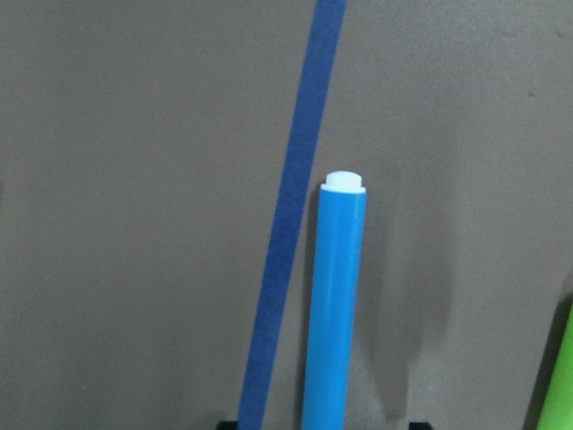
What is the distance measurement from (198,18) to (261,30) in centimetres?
2.2

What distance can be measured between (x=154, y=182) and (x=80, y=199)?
1.11 inches

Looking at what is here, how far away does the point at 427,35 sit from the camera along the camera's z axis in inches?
5.57

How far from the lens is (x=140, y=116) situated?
5.77 inches

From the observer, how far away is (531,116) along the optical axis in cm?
14.5

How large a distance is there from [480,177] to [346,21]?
0.073 m

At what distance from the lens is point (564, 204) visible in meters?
0.149

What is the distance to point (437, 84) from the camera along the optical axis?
5.66 inches

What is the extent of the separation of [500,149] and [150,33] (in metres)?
0.129

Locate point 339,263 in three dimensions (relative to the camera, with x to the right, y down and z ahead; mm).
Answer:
(18, 17, 139)

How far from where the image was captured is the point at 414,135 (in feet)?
0.480

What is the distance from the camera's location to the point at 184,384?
0.523 ft

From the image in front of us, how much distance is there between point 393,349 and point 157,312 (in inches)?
3.57

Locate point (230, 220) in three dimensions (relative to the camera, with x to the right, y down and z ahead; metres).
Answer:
(-0.021, 0.003, 0.151)

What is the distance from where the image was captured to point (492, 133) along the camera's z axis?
14.6cm

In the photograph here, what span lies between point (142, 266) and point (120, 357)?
0.037m

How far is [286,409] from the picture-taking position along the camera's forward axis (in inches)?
6.32

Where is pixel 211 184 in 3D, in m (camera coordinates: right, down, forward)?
(-0.027, -0.011, 0.149)
